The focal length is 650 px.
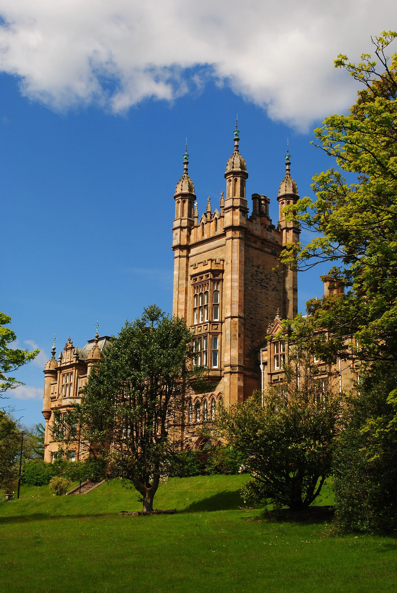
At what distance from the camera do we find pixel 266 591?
666 inches

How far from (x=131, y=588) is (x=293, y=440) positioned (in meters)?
12.7

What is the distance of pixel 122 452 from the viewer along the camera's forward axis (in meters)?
35.2

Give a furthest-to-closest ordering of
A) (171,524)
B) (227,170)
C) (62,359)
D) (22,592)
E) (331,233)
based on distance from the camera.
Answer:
(62,359) > (227,170) > (171,524) > (331,233) > (22,592)

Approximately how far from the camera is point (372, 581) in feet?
56.6

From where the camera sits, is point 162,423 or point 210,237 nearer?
point 162,423

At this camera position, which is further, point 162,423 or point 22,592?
point 162,423

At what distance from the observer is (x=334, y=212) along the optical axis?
22438 mm

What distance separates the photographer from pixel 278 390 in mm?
33562

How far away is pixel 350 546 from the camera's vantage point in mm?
21312

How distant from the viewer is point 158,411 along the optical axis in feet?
122

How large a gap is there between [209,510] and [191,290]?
2446 cm

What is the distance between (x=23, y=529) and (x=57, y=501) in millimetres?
19672

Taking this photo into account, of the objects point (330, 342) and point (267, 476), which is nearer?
point (330, 342)

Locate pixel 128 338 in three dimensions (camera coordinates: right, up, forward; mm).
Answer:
(-4095, -2472, 38406)

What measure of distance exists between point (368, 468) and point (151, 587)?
9.21 meters

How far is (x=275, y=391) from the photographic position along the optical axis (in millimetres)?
32125

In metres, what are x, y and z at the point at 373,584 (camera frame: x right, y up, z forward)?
(4.55, -7.50, 17.03)

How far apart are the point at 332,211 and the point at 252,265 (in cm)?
3119

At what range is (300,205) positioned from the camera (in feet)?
77.6

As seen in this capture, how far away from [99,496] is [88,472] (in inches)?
422

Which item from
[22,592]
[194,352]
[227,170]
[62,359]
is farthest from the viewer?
[62,359]

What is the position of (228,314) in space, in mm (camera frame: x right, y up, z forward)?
(2379, -1419, 52594)
